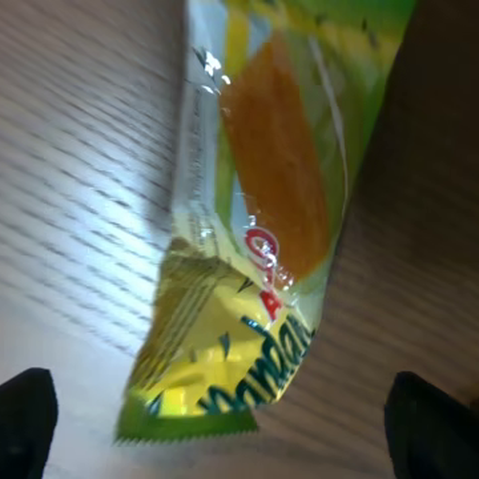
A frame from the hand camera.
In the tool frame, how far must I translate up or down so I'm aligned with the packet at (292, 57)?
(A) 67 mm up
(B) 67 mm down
A

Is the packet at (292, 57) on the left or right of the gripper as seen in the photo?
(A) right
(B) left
A

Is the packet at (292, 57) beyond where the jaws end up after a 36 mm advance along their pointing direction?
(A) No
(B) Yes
A

